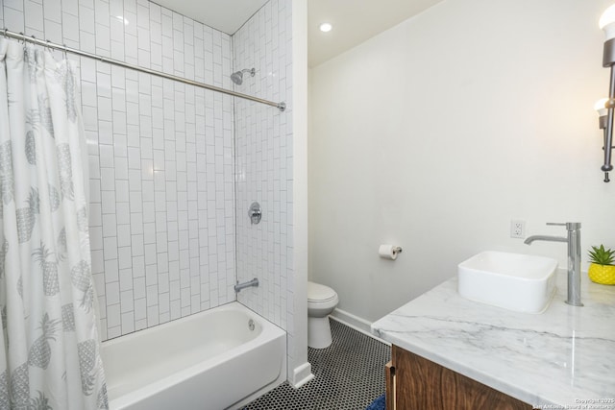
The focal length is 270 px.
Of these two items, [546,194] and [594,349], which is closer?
[594,349]

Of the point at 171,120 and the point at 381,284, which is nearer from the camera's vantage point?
the point at 171,120

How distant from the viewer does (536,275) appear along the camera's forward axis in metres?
1.28

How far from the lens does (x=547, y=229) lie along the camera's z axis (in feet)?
4.77

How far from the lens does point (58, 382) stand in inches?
40.6

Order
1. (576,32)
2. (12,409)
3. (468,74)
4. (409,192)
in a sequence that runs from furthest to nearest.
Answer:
1. (409,192)
2. (468,74)
3. (576,32)
4. (12,409)

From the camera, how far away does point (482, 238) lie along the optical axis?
1678mm

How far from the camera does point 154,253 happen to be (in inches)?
71.9

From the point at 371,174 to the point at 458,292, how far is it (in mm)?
1313

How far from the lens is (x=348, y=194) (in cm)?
247

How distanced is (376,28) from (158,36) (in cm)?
162

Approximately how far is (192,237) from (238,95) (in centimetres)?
109

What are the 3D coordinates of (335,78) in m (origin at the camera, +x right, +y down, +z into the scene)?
(0.27, -1.22, 2.54)

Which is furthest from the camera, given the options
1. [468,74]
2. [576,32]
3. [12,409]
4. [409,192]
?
[409,192]

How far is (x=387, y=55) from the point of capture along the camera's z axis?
2125mm

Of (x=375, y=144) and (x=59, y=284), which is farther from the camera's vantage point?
(x=375, y=144)

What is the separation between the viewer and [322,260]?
109 inches

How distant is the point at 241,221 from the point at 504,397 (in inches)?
73.1

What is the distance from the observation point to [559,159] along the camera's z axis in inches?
55.4

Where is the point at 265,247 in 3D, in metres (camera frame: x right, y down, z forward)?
(-0.30, 0.31, 1.91)

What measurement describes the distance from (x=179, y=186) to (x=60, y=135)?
0.86 m

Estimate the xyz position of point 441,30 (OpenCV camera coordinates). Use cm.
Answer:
(92, -120, 182)

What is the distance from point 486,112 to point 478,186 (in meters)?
0.46
